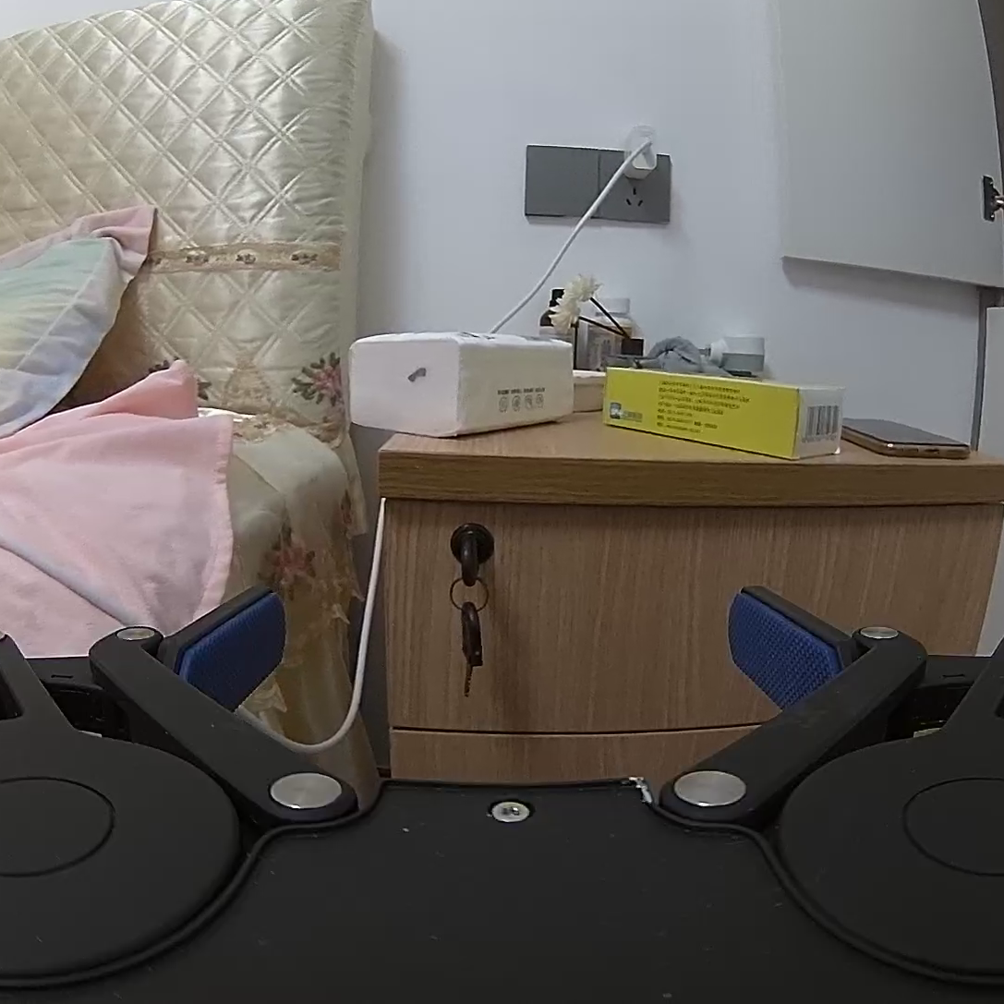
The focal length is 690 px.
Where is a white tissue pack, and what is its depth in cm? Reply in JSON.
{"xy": [461, 380], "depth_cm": 38.2}
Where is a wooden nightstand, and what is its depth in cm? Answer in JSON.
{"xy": [690, 599], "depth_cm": 36.9}
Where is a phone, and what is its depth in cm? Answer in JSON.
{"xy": [905, 440], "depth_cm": 39.6}
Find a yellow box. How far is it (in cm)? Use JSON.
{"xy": [723, 407], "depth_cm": 39.4}
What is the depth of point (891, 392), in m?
0.808
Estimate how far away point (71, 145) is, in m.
0.611
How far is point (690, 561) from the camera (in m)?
0.366
